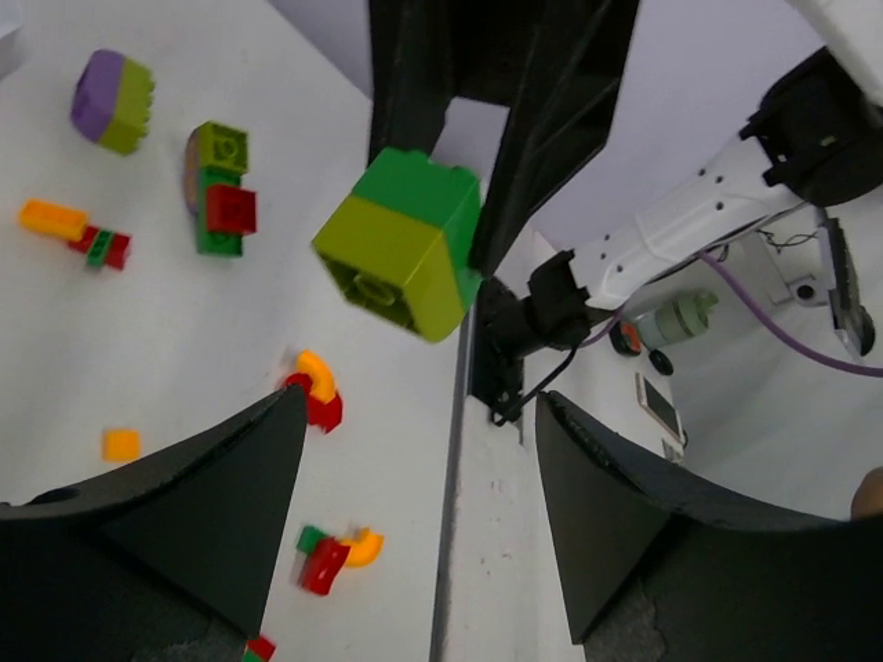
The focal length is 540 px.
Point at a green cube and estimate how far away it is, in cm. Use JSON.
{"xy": [222, 144], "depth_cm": 40.4}
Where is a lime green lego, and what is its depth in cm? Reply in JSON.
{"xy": [388, 261], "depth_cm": 13.8}
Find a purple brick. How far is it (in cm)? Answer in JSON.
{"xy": [93, 109], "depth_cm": 35.4}
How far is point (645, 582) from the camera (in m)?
0.07
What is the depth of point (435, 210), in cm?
14.2
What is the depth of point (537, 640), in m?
0.50
